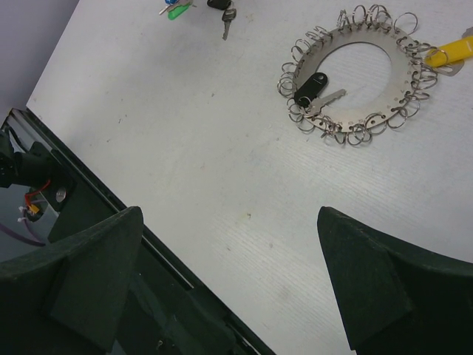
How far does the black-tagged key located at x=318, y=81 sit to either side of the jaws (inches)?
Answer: right 4.1
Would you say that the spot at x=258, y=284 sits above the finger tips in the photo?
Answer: no
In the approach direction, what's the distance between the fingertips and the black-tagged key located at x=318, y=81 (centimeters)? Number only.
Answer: 23.1
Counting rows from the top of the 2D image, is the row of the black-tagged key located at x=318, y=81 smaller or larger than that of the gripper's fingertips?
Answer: smaller
